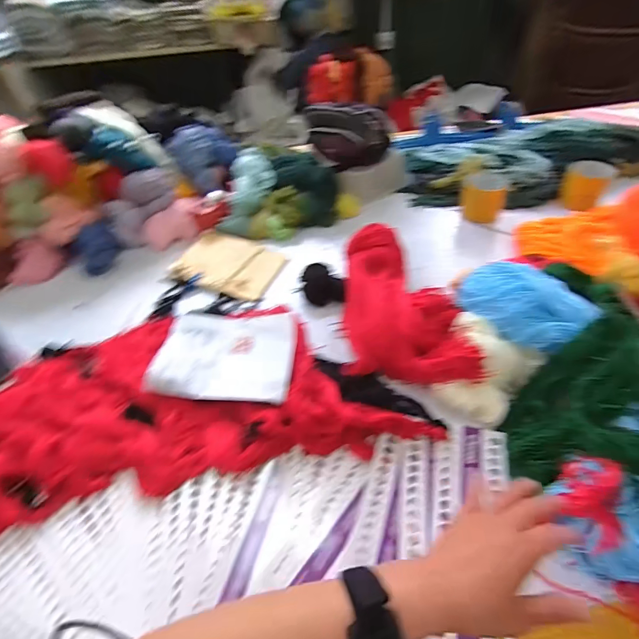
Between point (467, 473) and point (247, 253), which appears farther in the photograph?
point (247, 253)

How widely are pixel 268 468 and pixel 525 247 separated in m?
0.616

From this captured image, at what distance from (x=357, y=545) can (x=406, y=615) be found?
173 millimetres

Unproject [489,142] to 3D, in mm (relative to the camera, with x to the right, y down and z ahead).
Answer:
(461, -482, 1014)

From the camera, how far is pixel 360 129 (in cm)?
85.2

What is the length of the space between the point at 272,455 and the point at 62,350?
43.1 cm

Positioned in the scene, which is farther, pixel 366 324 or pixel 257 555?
pixel 366 324

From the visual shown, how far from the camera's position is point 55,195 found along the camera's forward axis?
767 millimetres

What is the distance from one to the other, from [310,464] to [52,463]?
338 millimetres

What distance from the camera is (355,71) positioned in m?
2.155

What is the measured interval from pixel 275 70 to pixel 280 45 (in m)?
0.125

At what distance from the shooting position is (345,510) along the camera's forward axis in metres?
0.450

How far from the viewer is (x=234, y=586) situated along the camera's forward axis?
406 mm

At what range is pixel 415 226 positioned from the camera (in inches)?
34.13

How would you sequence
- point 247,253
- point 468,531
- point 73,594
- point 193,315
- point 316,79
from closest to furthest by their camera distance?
1. point 468,531
2. point 73,594
3. point 193,315
4. point 247,253
5. point 316,79

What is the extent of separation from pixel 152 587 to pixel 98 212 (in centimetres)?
73.2

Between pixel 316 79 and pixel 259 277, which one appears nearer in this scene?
pixel 259 277

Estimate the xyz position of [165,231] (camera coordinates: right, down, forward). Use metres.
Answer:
(-0.344, -0.196, 0.832)

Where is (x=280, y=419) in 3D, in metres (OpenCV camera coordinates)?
(-0.052, 0.135, 0.501)

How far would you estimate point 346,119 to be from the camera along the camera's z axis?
0.847 meters

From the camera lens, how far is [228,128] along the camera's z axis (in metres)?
2.371

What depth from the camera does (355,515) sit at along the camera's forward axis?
0.442 m

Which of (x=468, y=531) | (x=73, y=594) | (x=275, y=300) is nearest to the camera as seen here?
(x=468, y=531)
